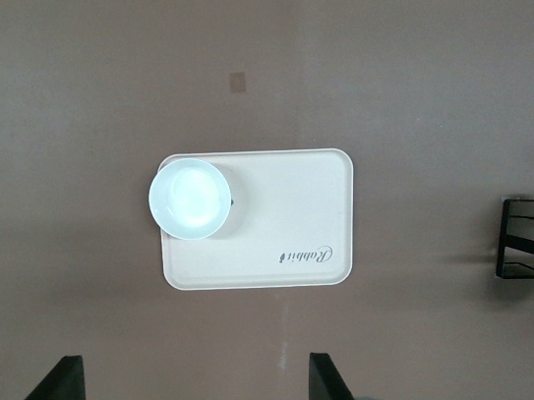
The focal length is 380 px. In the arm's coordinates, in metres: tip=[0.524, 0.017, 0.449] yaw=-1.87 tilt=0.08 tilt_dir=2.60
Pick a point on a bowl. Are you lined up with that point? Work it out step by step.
Bowl: at (190, 191)
Spot straight below the gripper: (220, 214)
Error right in the picture ≈ -0.046 m
Error up in the picture ≈ 0.034 m
Picture right, in the arm's axes = (cos(yaw), sin(yaw)) = (cos(-1.87), sin(-1.87)) = (-0.295, -0.956)
Picture up, in the arm's axes = (-sin(yaw), cos(yaw)) = (0.956, -0.295)
Move = error right * picture right + error up * picture up = -0.046 * (-0.295, -0.956) + 0.034 * (0.956, -0.295) = (0.046, 0.034) m
New position = tip + move = (0.524, 0.017) + (0.046, 0.034) = (0.570, 0.051) m
Distance to move = sqrt(0.046^2 + 0.034^2) = 0.057 m
Lined up (within 0.02 m)? 0.057 >= 0.02, so no
